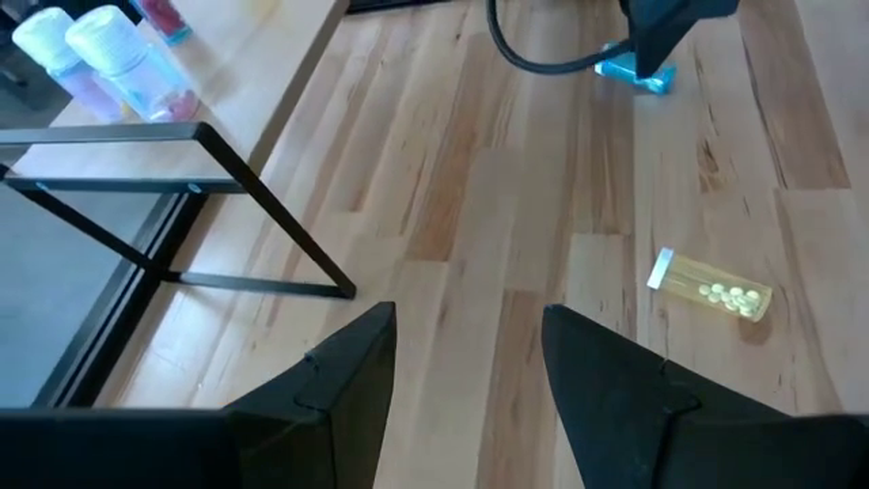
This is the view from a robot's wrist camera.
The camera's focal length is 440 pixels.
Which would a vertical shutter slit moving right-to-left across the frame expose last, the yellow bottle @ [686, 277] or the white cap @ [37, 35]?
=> the white cap
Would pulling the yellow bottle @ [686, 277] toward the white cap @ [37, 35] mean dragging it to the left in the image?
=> yes
